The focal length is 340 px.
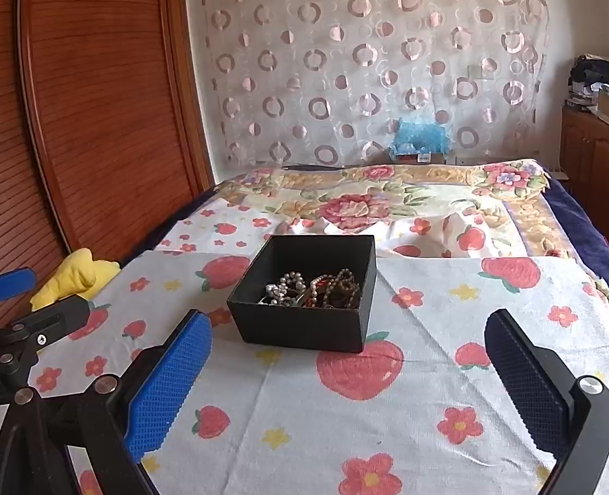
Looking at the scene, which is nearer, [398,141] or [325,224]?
[325,224]

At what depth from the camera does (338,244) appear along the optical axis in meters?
0.385

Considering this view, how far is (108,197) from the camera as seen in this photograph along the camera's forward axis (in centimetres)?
98.3

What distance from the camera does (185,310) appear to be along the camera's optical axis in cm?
40.0

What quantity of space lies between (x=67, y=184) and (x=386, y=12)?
1858 millimetres

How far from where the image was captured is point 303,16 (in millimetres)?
1736

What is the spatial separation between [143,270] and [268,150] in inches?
75.13

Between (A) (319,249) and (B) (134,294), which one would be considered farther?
(B) (134,294)

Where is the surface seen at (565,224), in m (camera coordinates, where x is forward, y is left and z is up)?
(0.839, -0.826, 0.057)

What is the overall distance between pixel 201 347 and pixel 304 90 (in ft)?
7.032

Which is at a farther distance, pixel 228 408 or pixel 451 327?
pixel 451 327

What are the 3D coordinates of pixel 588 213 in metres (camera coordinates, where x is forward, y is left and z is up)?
(1.364, -1.545, 0.157)

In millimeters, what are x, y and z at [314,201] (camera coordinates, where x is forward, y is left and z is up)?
(1313, -39, 180)

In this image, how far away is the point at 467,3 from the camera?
1.411 m

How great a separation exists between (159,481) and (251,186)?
132.1cm

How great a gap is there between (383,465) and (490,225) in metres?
0.934

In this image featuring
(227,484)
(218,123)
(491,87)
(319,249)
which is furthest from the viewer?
(218,123)

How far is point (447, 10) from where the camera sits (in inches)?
58.29

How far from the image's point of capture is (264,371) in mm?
303

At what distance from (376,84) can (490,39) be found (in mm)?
778

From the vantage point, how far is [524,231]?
871 millimetres

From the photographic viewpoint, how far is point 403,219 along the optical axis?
101.7cm

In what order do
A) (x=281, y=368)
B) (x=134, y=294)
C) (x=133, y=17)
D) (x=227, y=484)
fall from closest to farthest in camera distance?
(x=227, y=484), (x=281, y=368), (x=134, y=294), (x=133, y=17)
